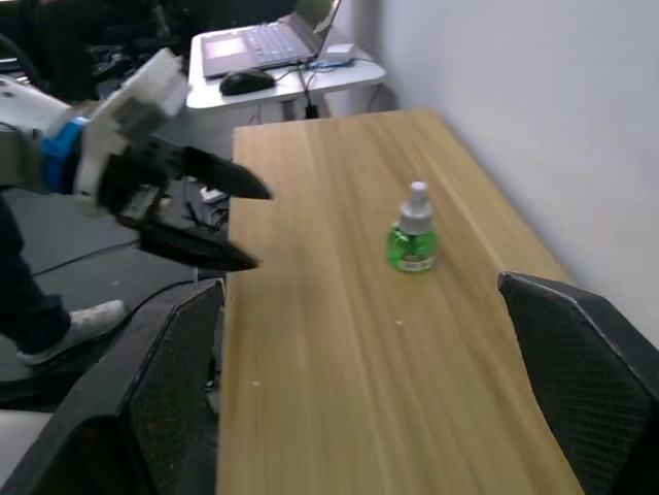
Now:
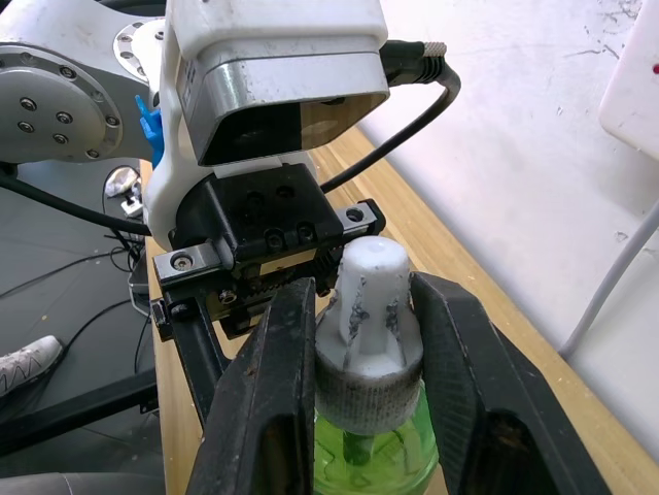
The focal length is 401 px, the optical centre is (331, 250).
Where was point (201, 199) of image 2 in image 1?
moved
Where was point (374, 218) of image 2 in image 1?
moved
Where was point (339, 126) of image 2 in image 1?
moved
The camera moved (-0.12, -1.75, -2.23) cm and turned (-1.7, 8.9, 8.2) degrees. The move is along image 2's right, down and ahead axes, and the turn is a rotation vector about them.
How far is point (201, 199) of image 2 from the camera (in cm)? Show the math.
Match in image 1: it moved, so can't triangulate
Estimated depth ≈ 12.7 cm
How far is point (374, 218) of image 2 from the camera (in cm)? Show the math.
Match in image 1: it moved, so can't triangulate
Estimated depth ≈ 14.0 cm
